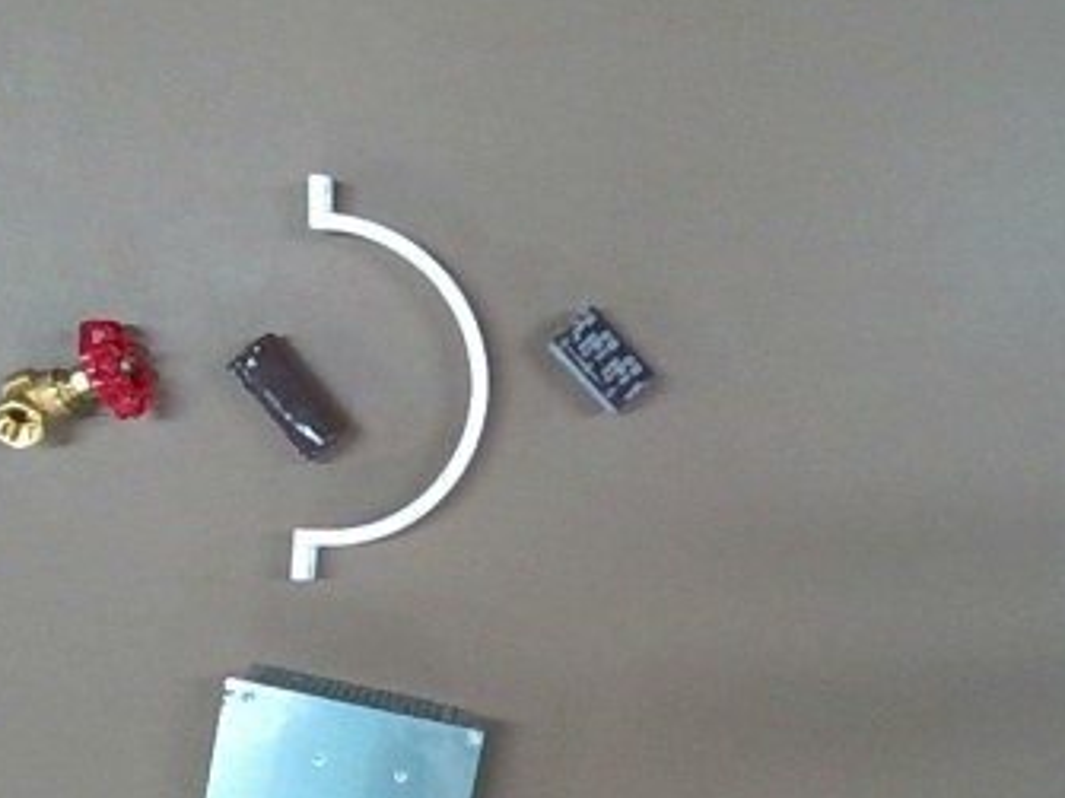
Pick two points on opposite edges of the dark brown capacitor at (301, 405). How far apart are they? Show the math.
True size ≈ 6.5 cm
Endpoints: (249, 344), (335, 446)
Size in pixels = √((335 - 249)² + (446 - 344)²) = 133 px
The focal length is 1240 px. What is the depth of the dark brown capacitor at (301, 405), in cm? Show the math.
Depth = focal length · true size / size in pixels = 1240 · 6.5 / 133 = 60.6 cm
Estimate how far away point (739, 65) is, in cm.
59.9
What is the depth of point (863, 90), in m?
0.599
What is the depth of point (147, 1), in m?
0.602
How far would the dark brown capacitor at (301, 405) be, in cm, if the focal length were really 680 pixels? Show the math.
Depth = focal length · true size / size in pixels = 680 · 6.5 / 133 = 33.2 cm
